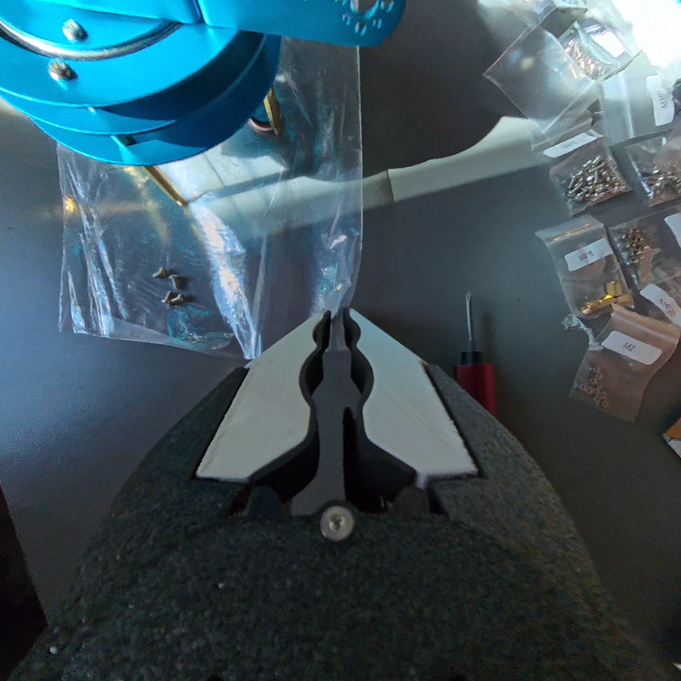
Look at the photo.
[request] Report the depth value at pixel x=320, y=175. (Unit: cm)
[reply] 17.1 cm.
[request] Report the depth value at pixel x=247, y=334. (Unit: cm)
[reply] 16.3 cm.
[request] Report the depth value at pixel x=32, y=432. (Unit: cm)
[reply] 15.7 cm.
